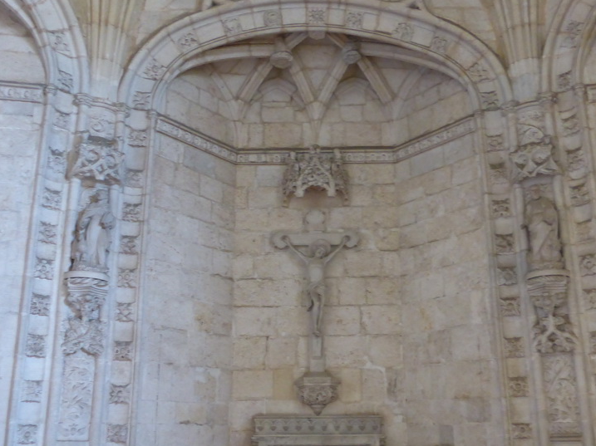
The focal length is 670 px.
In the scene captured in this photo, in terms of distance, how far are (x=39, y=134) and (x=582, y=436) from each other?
736 centimetres

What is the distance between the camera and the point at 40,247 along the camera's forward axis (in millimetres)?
8026

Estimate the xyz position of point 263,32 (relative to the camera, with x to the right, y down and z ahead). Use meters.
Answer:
(-0.49, -2.76, 9.93)

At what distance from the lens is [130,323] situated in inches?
328

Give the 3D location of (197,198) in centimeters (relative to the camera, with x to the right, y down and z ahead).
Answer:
(-147, -36, 987)

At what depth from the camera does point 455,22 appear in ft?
31.5

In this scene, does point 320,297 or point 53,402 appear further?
point 320,297

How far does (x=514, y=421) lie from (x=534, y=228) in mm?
2338

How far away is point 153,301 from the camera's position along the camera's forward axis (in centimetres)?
883

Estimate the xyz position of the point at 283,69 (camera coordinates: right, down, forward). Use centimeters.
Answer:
(-24, -246, 1090)

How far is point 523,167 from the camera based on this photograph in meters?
8.41

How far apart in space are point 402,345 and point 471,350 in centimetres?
121

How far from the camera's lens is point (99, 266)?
8112 millimetres

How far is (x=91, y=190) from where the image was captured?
8423 mm

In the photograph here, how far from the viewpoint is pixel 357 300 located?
9831mm

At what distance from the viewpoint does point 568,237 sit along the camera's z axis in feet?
26.5

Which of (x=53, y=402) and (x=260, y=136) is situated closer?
(x=53, y=402)

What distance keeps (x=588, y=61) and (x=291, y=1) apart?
4.17 m

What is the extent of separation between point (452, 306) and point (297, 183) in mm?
2922

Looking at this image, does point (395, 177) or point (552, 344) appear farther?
point (395, 177)

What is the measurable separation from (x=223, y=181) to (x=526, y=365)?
5153 millimetres
